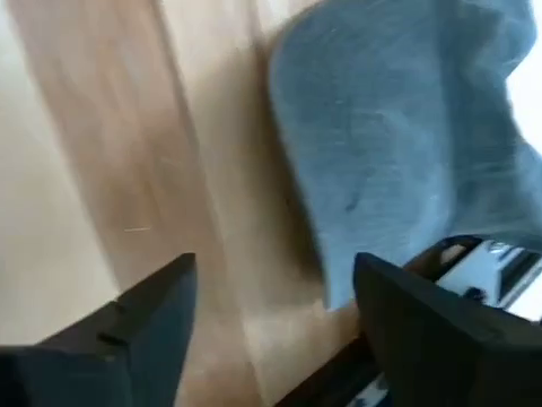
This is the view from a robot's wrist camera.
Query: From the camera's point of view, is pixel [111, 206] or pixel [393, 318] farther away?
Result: pixel [111, 206]
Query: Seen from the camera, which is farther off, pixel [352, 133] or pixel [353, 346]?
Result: pixel [353, 346]
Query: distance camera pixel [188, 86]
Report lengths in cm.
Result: about 13.5 centimeters
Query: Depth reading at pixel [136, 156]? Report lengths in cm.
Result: about 12.9 centimeters
